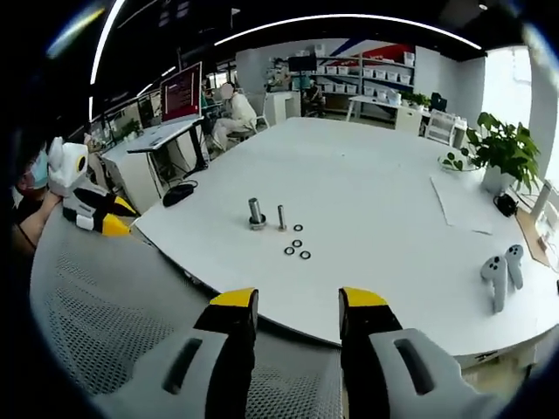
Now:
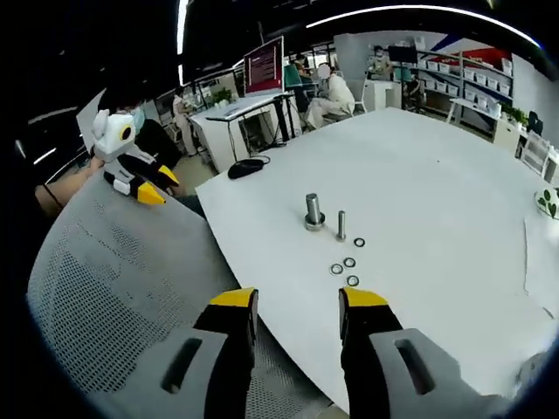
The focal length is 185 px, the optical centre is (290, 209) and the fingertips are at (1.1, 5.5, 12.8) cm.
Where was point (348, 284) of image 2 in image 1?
[302, 258]
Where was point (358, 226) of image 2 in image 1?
[293, 217]
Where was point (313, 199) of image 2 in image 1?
[254, 202]
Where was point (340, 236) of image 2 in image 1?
[281, 227]
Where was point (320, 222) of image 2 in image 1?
[263, 221]
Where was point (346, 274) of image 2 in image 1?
[298, 252]
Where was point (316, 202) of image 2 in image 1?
[257, 205]
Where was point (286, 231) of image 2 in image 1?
[234, 236]
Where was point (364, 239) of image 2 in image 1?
[301, 225]
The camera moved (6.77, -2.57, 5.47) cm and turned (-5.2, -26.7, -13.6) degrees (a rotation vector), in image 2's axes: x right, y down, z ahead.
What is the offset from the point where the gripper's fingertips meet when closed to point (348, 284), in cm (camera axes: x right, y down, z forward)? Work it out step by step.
Same point in image 1: (302, 258)
Lens distortion: too large to triangulate
Estimated depth ≈ 23.5 cm
Right of the camera ≈ 8.2 cm
Down from the camera ≈ 10.5 cm
Offset = (right, down, depth) - fingertips = (8.2, 10.5, 23.5) - (1.1, 5.5, 12.8) = (7.1, 5.0, 10.7) cm
Would the fingertips close on that exact spot? no
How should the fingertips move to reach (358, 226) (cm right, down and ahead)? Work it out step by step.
Same point in image 1: (293, 217)
Lens distortion: too large to triangulate
Estimated depth ≈ 30.7 cm
Right of the camera ≈ 11.9 cm
Down from the camera ≈ 3.0 cm
Offset = (right, down, depth) - fingertips = (11.9, 3.0, 30.7) - (1.1, 5.5, 12.8) = (10.8, -2.5, 17.9) cm
Would the fingertips close on that exact spot? no
